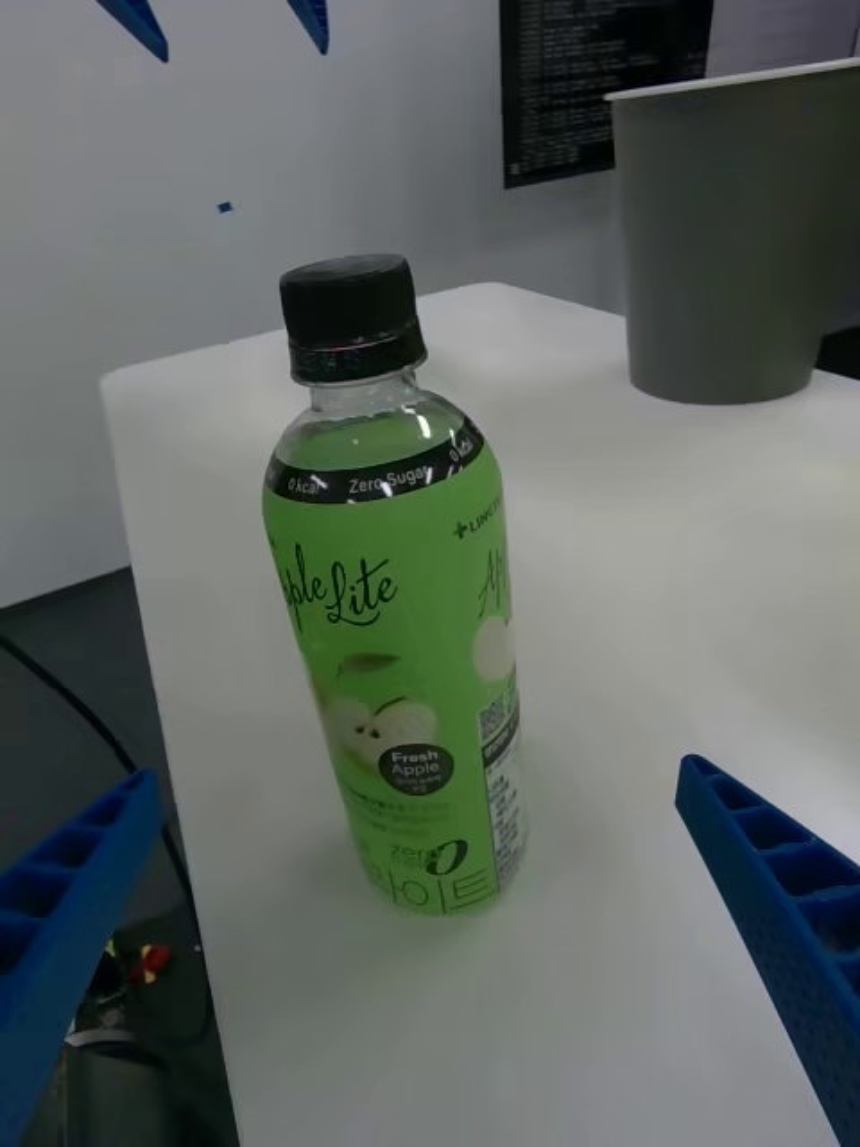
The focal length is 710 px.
The black cap @ 357,316: how wide (inches)?
~1.1 inches.

What distance is the bottle @ 386,531 from the camera at (inches)?
~6.2 inches.

Compute the depth of the black cap @ 357,316 in camera coordinates. Use inches.
~5.8 inches.

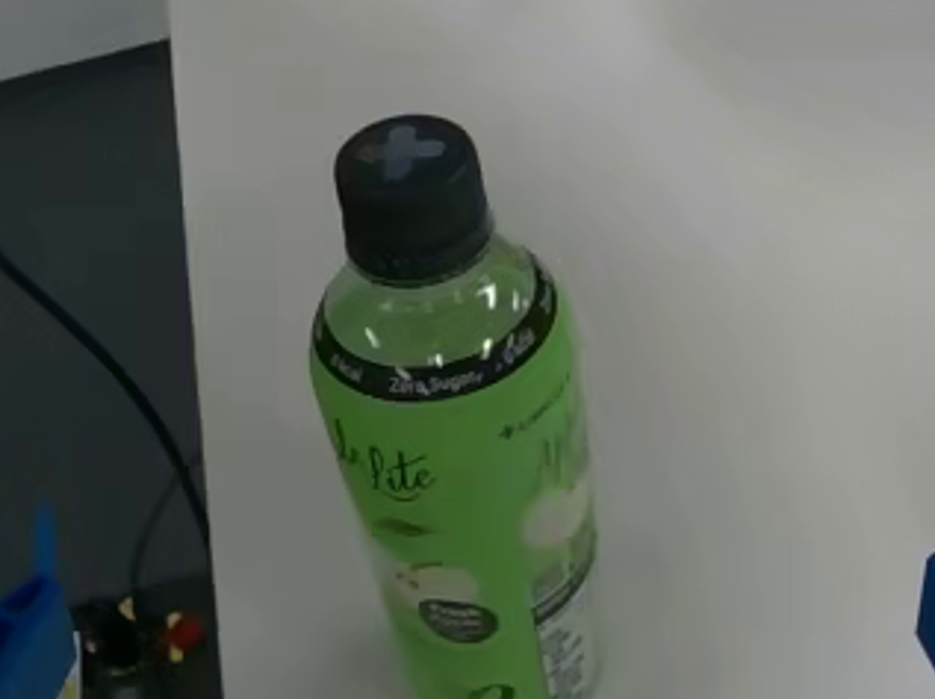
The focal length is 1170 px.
What distance is the bottle @ 452,393 from the camera at (inches)?
~9.7 inches.

Compute the depth of the black cap @ 402,199 in camera coordinates. Use inches.
~8.9 inches.

